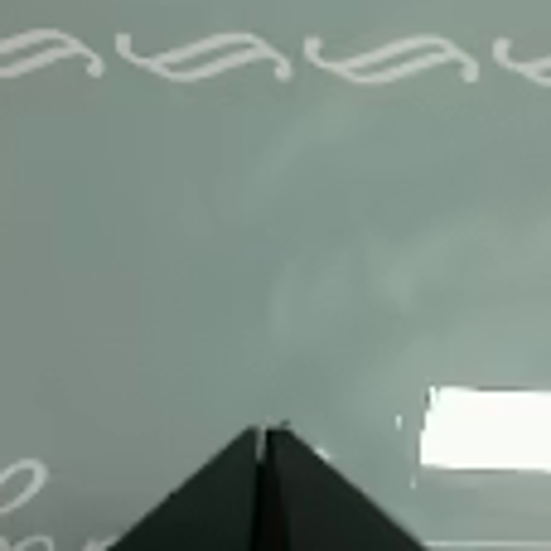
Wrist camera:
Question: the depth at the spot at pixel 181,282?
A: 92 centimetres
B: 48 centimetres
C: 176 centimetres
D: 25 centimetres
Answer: D: 25 centimetres

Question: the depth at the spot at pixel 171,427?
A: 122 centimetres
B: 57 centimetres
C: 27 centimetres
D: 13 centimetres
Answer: C: 27 centimetres

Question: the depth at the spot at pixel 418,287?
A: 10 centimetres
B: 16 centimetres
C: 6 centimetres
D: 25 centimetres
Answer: D: 25 centimetres

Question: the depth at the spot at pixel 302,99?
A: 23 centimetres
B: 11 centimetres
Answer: A: 23 centimetres

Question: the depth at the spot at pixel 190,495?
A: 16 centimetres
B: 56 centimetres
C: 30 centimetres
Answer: A: 16 centimetres

